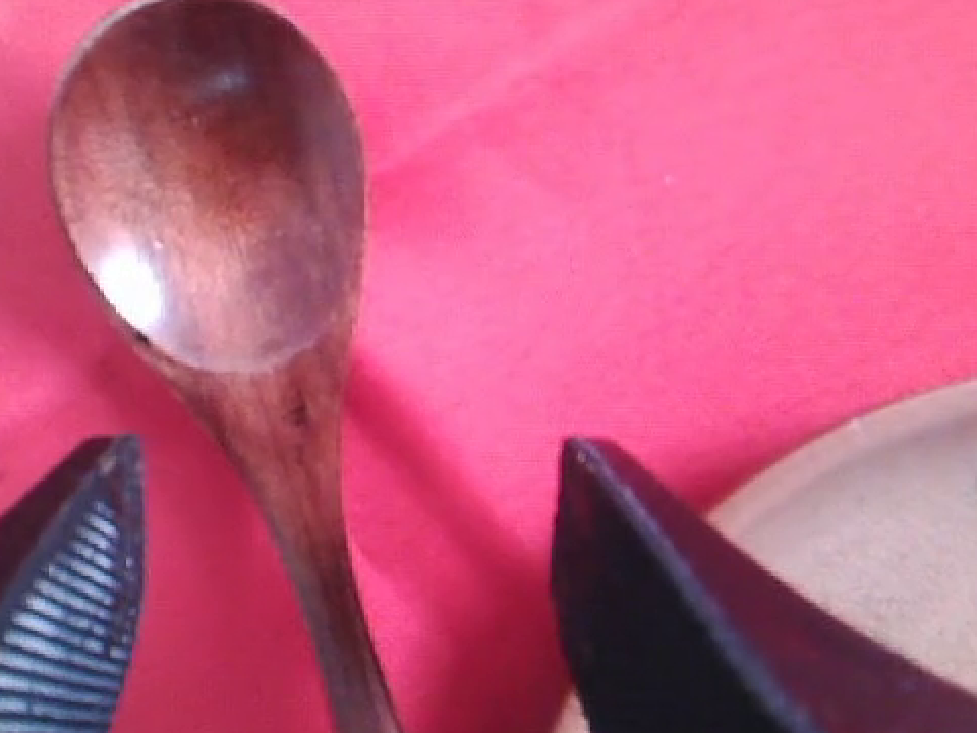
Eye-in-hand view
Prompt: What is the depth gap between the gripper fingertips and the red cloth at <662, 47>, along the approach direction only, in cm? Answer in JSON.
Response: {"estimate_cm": 4}

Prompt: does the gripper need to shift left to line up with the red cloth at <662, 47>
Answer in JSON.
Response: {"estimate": false}

